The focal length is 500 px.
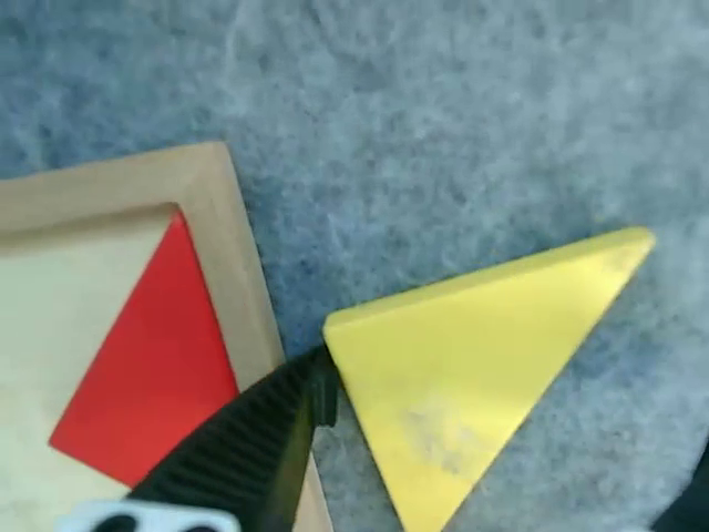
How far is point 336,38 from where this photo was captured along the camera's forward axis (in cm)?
9.4

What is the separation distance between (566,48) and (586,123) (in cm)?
1.4

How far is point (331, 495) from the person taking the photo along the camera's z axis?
0.133m

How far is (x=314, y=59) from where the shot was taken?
0.096 m

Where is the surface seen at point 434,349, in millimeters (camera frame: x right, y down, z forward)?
(14, 18, 106)

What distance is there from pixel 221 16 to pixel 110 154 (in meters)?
0.036

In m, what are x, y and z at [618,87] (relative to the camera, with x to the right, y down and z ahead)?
(0.047, -0.034, 0.094)

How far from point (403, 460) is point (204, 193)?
0.246ft

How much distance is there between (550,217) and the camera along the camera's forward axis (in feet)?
0.340

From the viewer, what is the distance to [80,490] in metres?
0.134

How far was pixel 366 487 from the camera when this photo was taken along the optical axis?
5.17 inches

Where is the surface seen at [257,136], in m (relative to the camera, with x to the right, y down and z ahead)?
(-0.022, -0.026, 0.101)

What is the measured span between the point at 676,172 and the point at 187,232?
3.86 inches

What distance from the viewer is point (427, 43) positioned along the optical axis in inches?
3.68

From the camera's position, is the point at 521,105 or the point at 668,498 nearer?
the point at 521,105

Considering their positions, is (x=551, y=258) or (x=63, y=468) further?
(x=63, y=468)

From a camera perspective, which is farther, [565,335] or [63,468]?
[63,468]

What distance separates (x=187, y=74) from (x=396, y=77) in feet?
0.133

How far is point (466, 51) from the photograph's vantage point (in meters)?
0.094

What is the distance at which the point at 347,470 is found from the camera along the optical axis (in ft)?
0.425
